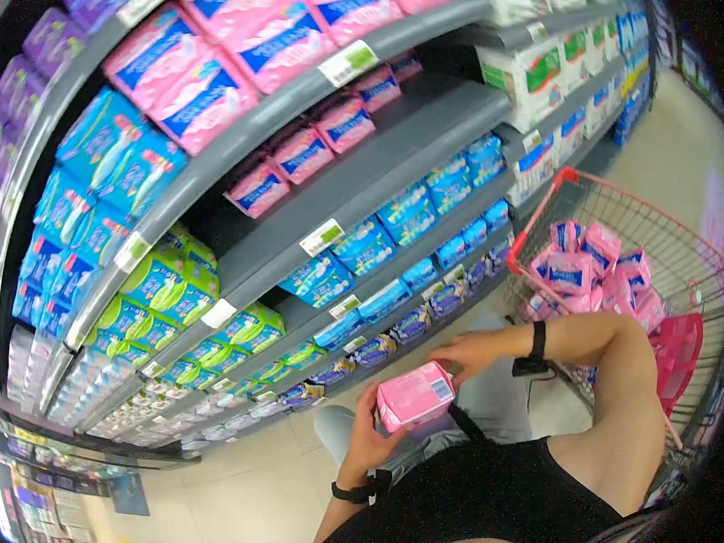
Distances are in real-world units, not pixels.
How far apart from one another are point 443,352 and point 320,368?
24.79 inches

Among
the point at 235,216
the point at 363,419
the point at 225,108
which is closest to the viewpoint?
the point at 225,108

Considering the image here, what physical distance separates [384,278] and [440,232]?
0.204 meters

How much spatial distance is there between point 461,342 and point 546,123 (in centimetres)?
66.8

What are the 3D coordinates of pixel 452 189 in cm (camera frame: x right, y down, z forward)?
(23.2, -20.1, 65.1)

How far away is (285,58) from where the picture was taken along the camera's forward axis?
0.272 m

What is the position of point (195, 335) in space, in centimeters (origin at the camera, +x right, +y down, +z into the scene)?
(-38.9, 15.8, 56.2)

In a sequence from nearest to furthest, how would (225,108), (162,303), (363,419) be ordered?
(225,108)
(363,419)
(162,303)

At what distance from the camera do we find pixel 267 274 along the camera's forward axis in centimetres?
52.4

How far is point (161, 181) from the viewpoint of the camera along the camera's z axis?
1.000ft

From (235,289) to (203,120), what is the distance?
340 millimetres

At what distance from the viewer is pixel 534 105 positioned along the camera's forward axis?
0.514 m

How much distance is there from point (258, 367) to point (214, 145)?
686 millimetres

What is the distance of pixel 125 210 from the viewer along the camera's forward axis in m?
0.293

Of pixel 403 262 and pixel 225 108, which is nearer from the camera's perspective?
pixel 225 108

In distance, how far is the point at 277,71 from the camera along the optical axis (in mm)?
285

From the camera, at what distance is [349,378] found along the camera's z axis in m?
1.079

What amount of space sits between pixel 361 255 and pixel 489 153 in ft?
1.427

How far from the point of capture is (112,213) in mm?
282

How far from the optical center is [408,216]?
63.2 centimetres

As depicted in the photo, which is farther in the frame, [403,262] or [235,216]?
[403,262]

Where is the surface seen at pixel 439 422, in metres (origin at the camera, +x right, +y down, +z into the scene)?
(0.192, 0.354, 0.569)
